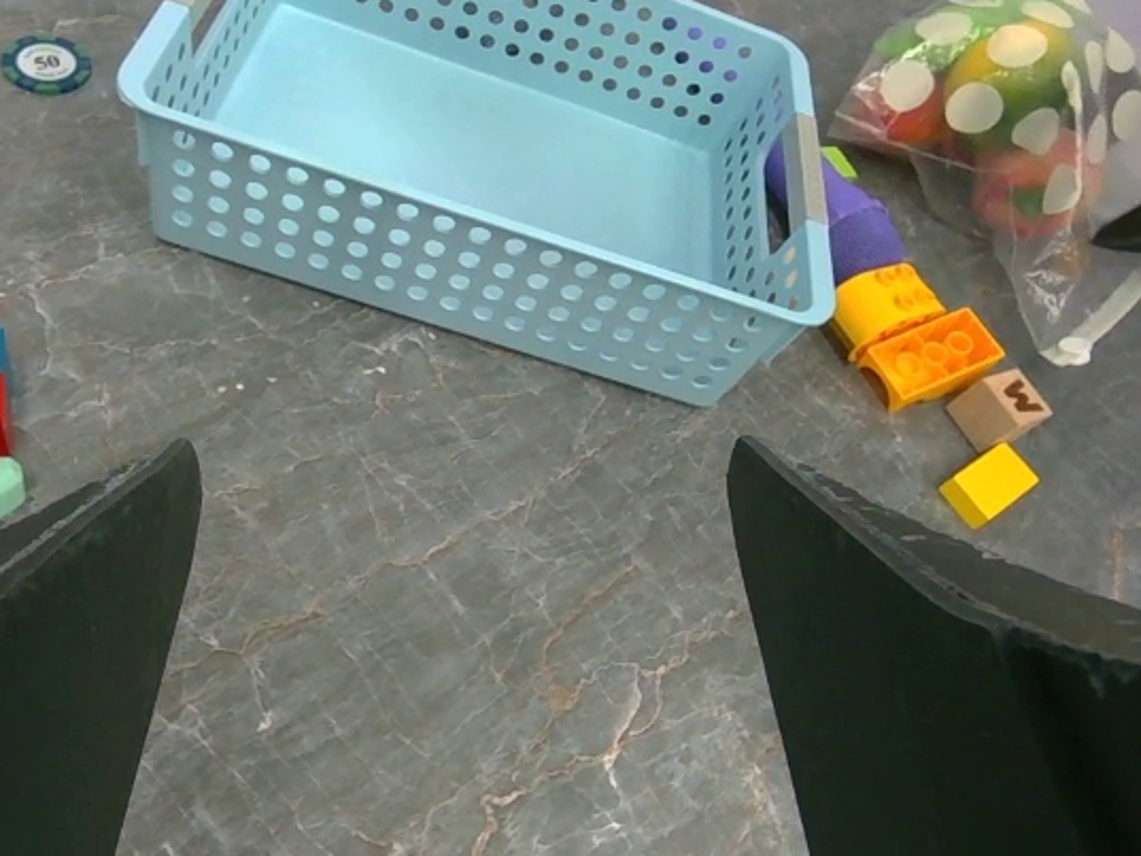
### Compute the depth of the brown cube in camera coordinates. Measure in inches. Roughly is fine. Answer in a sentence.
From where the picture was taken, the brown cube is about 18 inches away.

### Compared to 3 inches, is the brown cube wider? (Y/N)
N

